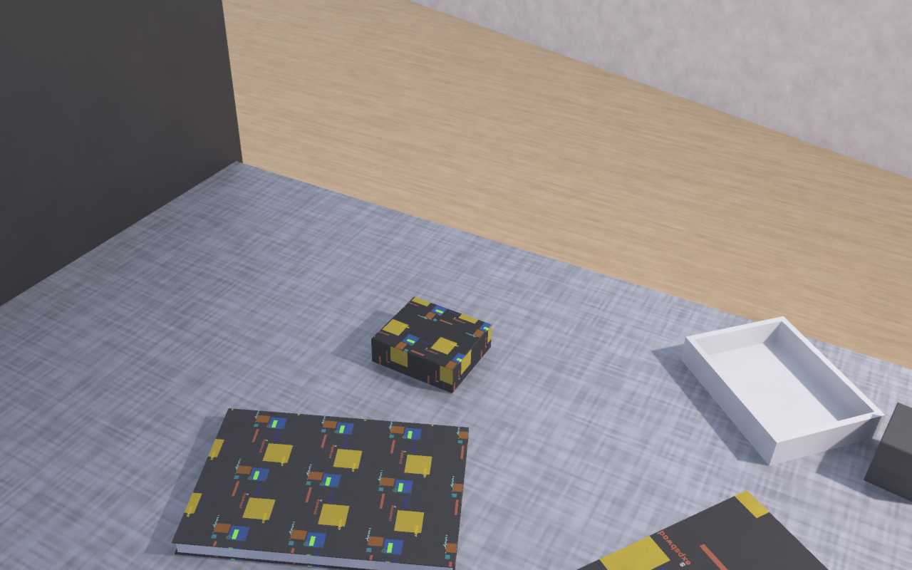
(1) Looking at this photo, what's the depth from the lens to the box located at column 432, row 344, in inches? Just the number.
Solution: 30.6
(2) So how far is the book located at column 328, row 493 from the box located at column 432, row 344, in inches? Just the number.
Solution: 6.9
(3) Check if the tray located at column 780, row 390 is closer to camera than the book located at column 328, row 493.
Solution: nope
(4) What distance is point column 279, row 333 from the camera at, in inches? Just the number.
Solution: 32.6
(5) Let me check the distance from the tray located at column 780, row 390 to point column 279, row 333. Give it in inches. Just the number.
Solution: 18.1
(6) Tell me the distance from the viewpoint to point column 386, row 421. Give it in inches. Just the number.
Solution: 28.3
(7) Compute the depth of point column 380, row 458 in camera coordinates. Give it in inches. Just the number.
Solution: 27.0
